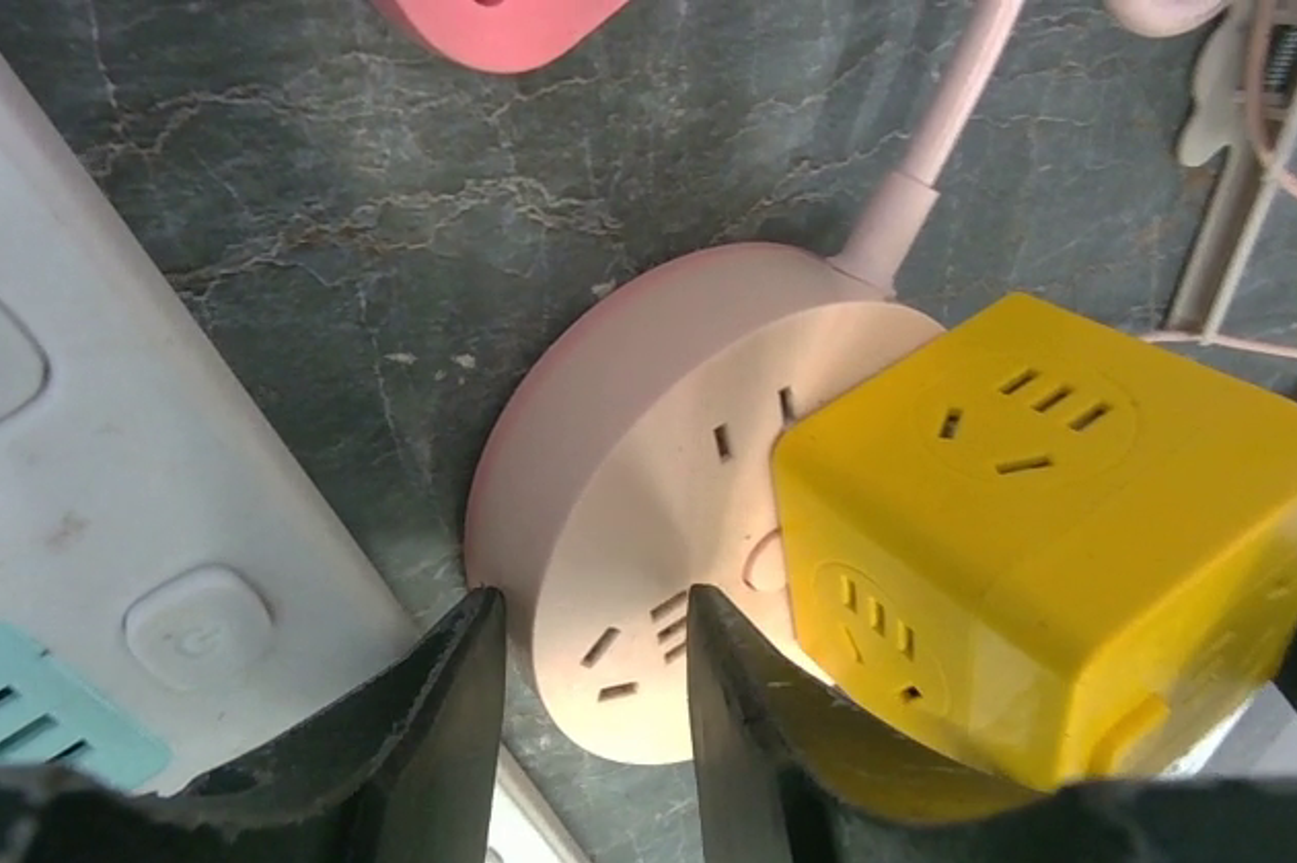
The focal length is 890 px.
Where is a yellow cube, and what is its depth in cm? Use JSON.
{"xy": [1063, 504], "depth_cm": 12.1}
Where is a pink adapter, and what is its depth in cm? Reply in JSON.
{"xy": [621, 504], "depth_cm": 13.7}
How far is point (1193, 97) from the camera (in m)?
0.201
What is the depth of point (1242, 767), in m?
0.619
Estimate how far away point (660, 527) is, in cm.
14.3
